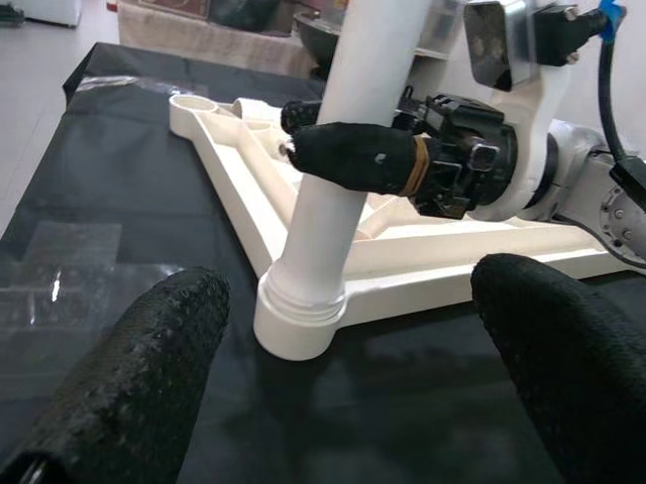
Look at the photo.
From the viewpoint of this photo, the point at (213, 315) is 9 centimeters away.
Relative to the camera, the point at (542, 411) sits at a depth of 8 centimeters.
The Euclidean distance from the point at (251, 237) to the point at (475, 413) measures 20 centimeters.
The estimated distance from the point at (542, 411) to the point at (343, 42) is 16 centimeters.
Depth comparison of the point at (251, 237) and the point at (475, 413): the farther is the point at (251, 237).
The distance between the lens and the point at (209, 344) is 9 centimeters.
